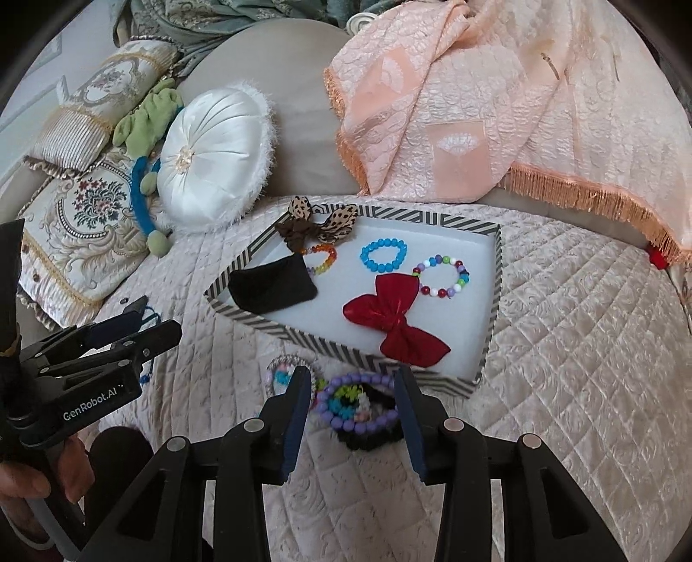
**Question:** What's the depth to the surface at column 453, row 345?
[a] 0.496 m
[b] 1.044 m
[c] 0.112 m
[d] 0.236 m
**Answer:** d

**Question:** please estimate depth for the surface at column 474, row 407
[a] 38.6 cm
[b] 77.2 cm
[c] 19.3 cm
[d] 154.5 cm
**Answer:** c

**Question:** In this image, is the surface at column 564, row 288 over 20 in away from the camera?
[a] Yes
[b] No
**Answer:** b

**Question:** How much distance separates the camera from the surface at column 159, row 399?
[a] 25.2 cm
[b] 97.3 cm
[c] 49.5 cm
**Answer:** a

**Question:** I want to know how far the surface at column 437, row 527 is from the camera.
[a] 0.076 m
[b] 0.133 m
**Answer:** b

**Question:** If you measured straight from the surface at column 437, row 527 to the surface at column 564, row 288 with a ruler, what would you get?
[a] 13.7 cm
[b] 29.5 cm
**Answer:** b

